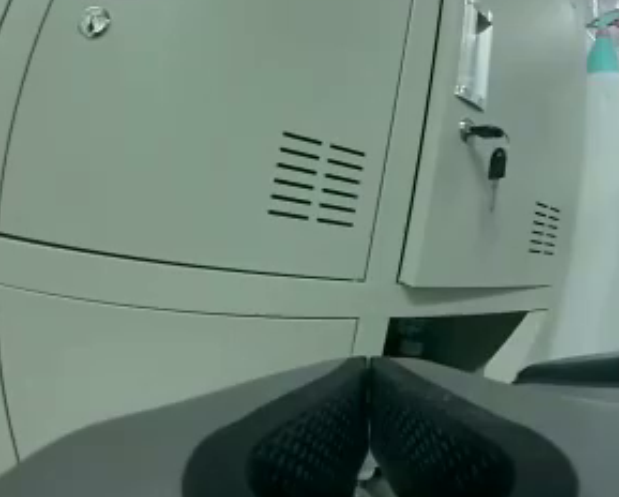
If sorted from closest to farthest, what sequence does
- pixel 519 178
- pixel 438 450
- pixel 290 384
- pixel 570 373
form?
1. pixel 438 450
2. pixel 290 384
3. pixel 570 373
4. pixel 519 178

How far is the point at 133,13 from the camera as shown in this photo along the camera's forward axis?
0.17m

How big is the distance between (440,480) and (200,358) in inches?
7.58

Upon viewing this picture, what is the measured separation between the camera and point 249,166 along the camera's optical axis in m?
0.21

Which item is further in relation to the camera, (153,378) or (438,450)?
(153,378)

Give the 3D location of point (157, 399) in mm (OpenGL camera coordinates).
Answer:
(-112, -111, -226)

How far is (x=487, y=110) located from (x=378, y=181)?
139mm

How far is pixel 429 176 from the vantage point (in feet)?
0.83

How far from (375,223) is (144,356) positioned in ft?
0.64

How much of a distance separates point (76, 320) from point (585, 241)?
57.9cm

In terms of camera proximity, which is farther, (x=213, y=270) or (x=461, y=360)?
(x=461, y=360)

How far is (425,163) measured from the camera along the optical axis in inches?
10.02

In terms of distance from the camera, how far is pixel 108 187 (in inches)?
7.51

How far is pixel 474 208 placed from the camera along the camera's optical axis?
0.899ft

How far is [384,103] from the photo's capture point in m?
0.24

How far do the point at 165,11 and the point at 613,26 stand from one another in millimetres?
753

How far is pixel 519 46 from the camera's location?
0.878ft

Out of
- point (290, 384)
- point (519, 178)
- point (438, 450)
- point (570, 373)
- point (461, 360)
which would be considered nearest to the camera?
point (438, 450)

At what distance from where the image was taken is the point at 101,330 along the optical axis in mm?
206

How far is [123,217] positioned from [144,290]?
0.05m

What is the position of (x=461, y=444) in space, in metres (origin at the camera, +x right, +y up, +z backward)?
(0.034, -0.048, -0.068)

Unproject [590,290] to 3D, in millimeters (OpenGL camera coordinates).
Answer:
(396, -74, -364)

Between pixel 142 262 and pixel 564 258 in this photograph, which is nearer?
pixel 142 262
